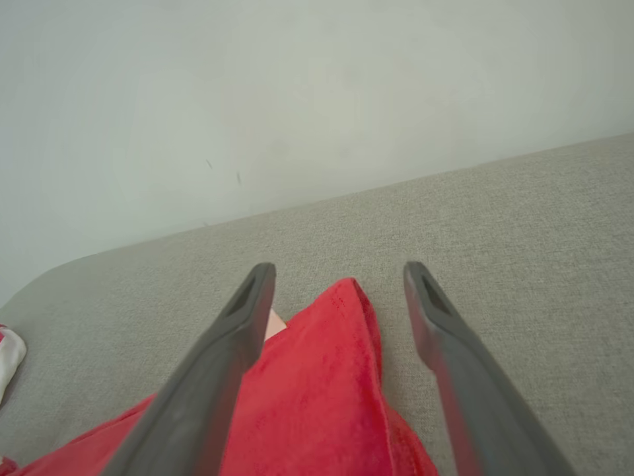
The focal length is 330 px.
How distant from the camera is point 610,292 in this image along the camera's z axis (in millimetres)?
135

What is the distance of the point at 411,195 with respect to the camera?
268 mm

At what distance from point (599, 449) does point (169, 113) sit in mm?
545

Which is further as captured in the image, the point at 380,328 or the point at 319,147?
the point at 319,147

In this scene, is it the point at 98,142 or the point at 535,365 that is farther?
the point at 98,142

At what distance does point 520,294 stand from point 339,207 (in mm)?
182

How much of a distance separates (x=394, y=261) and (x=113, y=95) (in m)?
0.479

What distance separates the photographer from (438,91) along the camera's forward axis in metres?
0.371

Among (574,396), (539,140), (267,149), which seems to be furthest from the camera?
(267,149)

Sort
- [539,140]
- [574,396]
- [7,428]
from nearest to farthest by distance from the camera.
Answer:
[574,396]
[7,428]
[539,140]

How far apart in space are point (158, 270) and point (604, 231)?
389 mm

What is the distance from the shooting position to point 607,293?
0.135 metres

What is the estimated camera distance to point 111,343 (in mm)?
286

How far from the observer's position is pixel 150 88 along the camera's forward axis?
1.529 feet

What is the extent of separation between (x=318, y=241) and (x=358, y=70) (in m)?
0.229

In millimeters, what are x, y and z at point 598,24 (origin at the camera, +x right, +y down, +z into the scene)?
(272, -209, 292)

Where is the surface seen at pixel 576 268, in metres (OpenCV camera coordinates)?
(0.133, 0.015, 0.152)

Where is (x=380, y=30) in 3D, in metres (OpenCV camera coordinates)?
(0.067, -0.219, 0.353)

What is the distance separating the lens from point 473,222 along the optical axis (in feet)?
0.689

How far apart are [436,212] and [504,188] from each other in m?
0.050

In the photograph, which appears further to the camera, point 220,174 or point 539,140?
point 220,174

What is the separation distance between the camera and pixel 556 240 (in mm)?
170

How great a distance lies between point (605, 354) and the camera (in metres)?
0.117
